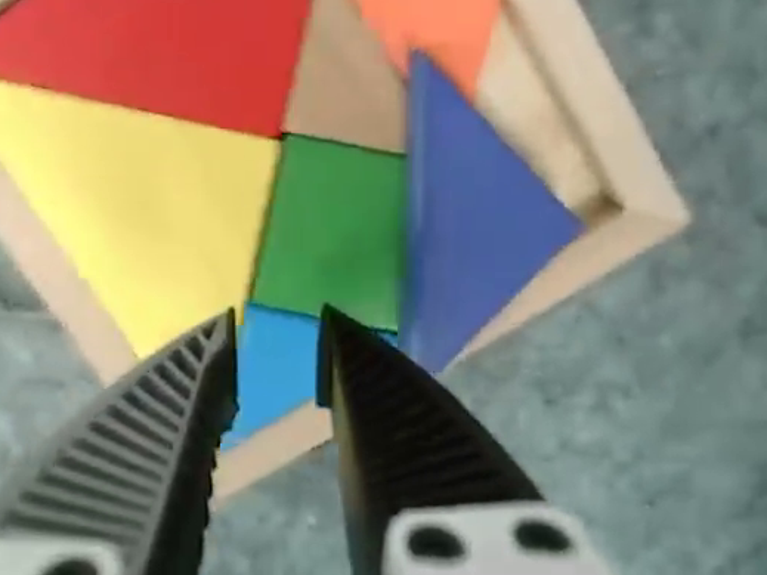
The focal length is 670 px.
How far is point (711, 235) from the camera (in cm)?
12.5
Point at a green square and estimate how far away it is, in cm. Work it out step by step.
Position in the image: (333, 244)
Endpoints: (269, 218), (404, 244)
Apparent size = sqrt((404 - 269)^2 + (244 - 218)^2) = 137 px
Actual size ≈ 2.6 cm
Depth = focal length * actual size / apparent size = 670 * 2.6 / 137 = 12.7 cm
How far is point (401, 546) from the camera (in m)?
0.07
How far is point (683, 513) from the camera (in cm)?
14.6
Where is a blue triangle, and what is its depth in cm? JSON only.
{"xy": [486, 223], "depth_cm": 12.5}
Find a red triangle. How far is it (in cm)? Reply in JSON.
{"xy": [178, 16], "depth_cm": 11.5}
